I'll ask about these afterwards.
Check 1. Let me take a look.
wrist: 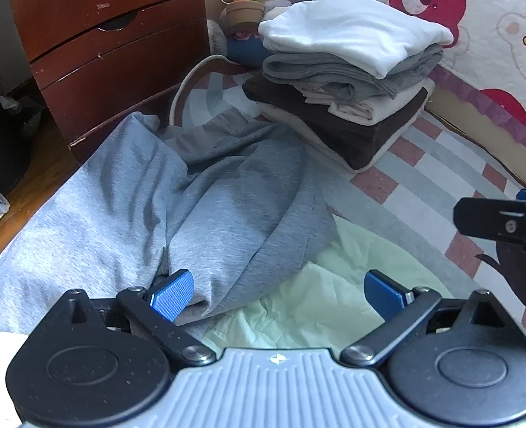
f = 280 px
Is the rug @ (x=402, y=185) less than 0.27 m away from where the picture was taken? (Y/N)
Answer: N
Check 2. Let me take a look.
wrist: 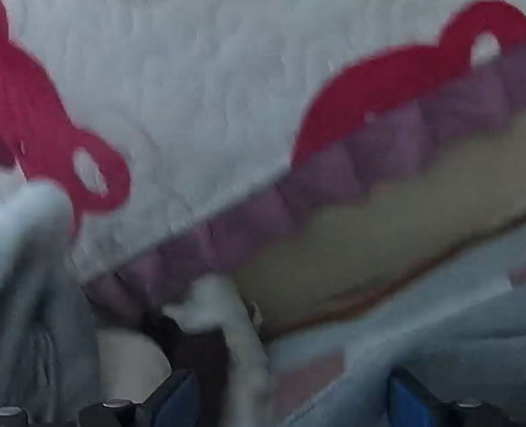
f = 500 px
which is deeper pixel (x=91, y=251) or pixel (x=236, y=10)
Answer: pixel (x=91, y=251)
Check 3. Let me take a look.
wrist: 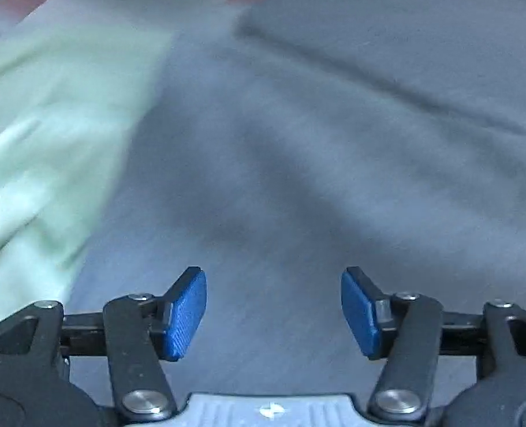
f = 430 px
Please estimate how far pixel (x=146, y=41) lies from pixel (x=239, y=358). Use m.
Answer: 0.221 m
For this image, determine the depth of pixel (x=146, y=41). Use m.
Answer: 0.282 m
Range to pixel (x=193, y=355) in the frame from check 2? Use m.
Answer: 0.343 m
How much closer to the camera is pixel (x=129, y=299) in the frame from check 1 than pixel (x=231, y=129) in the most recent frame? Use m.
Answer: 0.167 m
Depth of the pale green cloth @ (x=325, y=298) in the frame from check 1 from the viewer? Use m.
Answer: 0.304 m
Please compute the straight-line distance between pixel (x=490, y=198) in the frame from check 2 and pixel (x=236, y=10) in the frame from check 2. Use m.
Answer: 0.216 m
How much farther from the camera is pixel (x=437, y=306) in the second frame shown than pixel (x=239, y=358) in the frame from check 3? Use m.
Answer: 0.122 m
